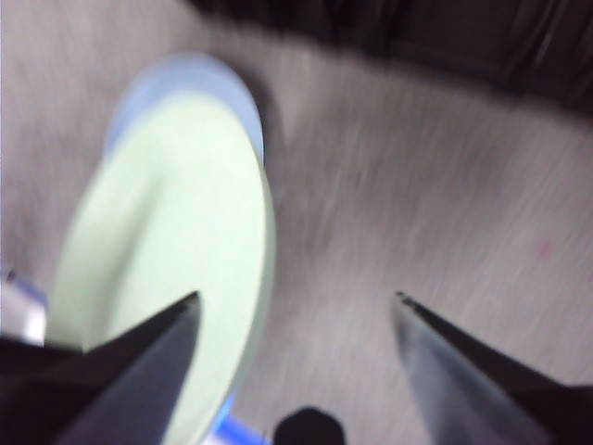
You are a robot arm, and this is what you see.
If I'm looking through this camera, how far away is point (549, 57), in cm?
32.4 cm.
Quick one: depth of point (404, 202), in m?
0.369 m.
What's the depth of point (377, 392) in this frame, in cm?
36.7 cm.
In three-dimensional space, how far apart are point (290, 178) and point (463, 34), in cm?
19.5 cm.
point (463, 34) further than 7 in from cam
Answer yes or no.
Yes.
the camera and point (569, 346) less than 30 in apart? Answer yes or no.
Yes.
